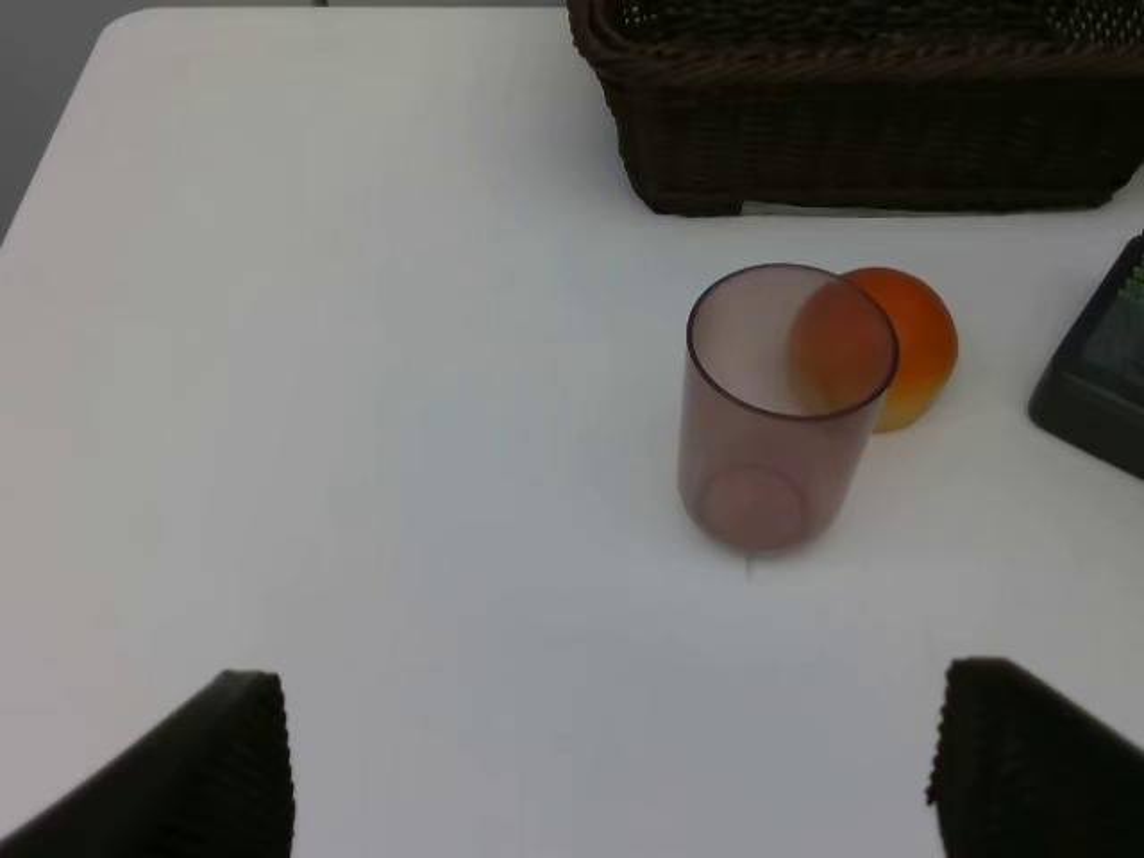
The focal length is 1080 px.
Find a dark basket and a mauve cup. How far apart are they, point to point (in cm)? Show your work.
Dark basket: pixel (923, 106), depth ≈ 46.1 cm
Mauve cup: pixel (792, 349), depth ≈ 40.6 cm
Difference in the image plane ≈ 12.4 cm
Depth difference = 46.1 − 40.6 = 5.5 cm
Straight-line distance = √(difference in the image plane² + depth difference²) = √(12.4² + 5.5²) = 13.6 cm
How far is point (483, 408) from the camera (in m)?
0.472
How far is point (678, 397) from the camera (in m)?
0.474
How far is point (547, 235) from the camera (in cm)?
53.1
